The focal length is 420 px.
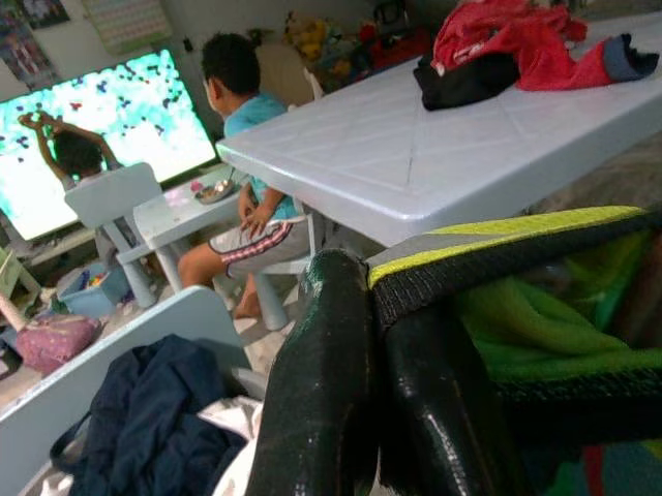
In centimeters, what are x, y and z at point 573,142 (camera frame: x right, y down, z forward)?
(22.4, -9.9, 38.9)

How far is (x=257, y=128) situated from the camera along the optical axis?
3.208 feet

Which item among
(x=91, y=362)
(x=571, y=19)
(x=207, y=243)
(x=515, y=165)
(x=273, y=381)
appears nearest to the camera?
(x=273, y=381)

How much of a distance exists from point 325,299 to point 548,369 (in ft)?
0.143

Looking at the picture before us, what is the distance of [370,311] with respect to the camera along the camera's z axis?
0.221ft

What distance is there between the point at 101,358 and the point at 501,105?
0.605 metres

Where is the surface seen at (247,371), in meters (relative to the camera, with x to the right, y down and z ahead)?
(-0.101, 0.145, 0.489)

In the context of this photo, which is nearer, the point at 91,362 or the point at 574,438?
the point at 574,438

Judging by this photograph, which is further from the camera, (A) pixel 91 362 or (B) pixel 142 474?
(A) pixel 91 362

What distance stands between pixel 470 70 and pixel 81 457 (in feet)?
2.277

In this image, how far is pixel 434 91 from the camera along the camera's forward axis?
0.638 meters

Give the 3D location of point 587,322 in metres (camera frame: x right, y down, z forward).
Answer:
(0.054, 0.016, 0.089)

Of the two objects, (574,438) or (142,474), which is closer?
(574,438)

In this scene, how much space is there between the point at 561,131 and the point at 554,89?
0.179 m

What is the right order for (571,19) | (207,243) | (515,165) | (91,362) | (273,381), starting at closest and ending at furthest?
(273,381) → (515,165) → (91,362) → (571,19) → (207,243)

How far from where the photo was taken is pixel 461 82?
2.030 ft

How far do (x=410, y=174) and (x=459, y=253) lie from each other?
38.0 centimetres

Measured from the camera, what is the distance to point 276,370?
0.201 feet

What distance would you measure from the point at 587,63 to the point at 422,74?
34.4 cm

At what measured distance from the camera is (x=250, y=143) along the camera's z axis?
2.830ft

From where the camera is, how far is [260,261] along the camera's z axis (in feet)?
4.297

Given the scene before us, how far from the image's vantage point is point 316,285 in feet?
0.243

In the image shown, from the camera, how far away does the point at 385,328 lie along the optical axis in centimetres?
6.4
